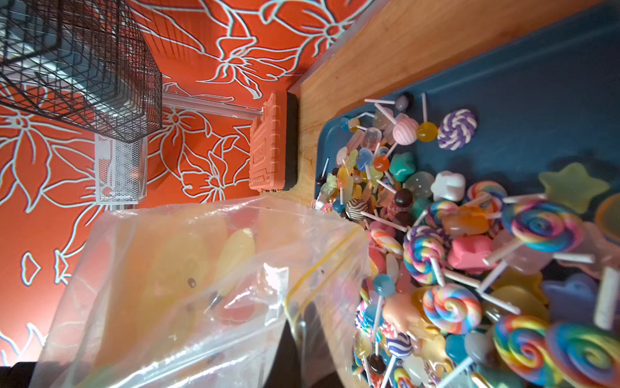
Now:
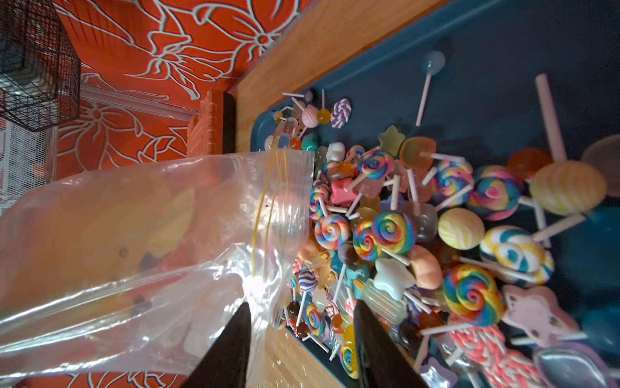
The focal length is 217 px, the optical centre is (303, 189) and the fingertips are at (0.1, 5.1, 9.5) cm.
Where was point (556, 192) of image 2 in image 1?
out of view
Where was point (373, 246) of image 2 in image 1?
[544, 366]
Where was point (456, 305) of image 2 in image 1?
out of view
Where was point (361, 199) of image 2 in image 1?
[505, 271]
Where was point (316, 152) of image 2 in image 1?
[412, 178]
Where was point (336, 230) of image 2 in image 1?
[461, 309]
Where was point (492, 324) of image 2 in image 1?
out of view
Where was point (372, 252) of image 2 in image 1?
[540, 372]
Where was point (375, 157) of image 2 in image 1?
[540, 214]
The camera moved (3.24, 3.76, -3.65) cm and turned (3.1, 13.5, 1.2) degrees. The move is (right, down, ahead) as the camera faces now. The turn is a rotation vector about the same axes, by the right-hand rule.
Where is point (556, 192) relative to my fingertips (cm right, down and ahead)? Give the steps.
Same point in image 1: out of view, so can't triangulate
Depth ≈ 9.4 cm
Right of the camera = (x − centre x) × depth / focal length = (556 − 303) × 9.4 / 217 = 11.0 cm
Down from the camera = (y − centre y) × depth / focal length = (192 − 189) × 9.4 / 217 = 0.1 cm
Offset = (right, down, depth) − fingertips = (11.0, 0.1, 9.4) − (0.1, 5.1, 9.5) = (10.9, -5.0, -0.1) cm
If I closed now, would that point be between the fingertips? no
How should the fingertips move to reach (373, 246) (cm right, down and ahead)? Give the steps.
Same point in image 1: (544, 366)
Lens distortion: small
Corrected for the turn = (544, 366) rotated by (-3.1, -13.5, -1.2) degrees = (462, 345)
Shift in y = 345 − 246 = 99 px
Pixels from centre = 345 − 189 = 156 px
Depth = (focal length × move down − pixels from centre × move ahead) / shift = (217 × 3.76 − 156 × (-3.65)) / 99 = (815.92 − (-569.4)) / 99 = 1385.32 / 99 = 14.0 cm
Right of the camera ≈ 4.5 cm
Down from the camera ≈ 3.4 cm
Offset = (right, down, depth) − fingertips = (4.5, 3.4, 14.0) − (0.1, 5.1, 9.5) = (4.4, -1.7, 4.5) cm
If I closed now, would that point be between the fingertips? no
